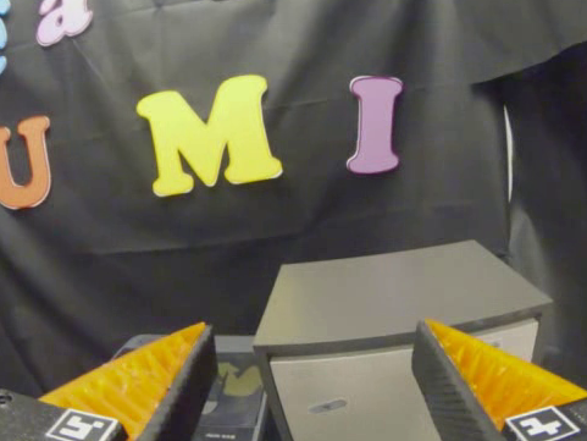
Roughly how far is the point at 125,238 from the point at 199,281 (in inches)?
6.51

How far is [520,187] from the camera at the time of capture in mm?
716

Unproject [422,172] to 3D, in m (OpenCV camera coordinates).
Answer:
(0.238, -0.097, 0.694)

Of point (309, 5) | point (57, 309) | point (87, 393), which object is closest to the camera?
point (87, 393)

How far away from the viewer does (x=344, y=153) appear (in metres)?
0.674

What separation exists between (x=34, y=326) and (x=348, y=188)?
2.552 ft

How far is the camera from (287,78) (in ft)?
2.057

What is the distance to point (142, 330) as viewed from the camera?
2.406 feet

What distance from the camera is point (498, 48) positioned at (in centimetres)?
63.1

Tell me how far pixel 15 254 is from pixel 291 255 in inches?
23.23

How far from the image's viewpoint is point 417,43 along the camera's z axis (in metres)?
0.637

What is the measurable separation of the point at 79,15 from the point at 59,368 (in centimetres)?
88.6

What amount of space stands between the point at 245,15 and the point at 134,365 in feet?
2.190

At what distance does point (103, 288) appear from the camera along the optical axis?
2.319 feet

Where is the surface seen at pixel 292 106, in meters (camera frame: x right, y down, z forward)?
(-0.004, -0.221, 0.647)

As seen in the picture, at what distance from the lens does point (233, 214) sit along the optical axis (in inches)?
27.07

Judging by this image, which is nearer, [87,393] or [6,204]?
[87,393]

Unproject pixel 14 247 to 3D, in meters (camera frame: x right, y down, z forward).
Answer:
(-0.592, 0.087, 0.676)

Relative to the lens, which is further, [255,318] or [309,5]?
[255,318]

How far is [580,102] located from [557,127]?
0.080m

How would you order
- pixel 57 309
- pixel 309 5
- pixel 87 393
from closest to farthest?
pixel 87 393, pixel 309 5, pixel 57 309

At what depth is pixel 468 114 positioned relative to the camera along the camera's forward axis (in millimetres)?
672
